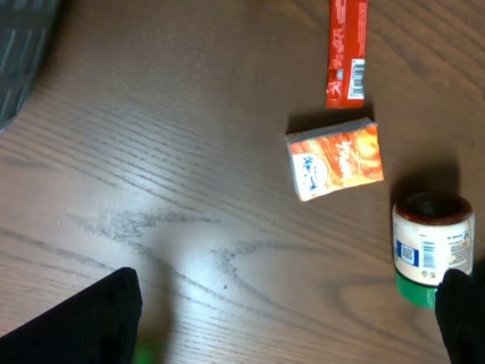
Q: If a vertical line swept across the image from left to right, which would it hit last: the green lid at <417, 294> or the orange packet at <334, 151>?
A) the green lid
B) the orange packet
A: A) the green lid
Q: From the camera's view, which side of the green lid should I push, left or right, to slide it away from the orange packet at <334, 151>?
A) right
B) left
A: B) left
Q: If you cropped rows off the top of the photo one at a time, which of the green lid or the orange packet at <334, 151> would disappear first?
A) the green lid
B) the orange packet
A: B) the orange packet
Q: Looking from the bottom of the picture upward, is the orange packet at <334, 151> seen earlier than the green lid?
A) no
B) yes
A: A) no
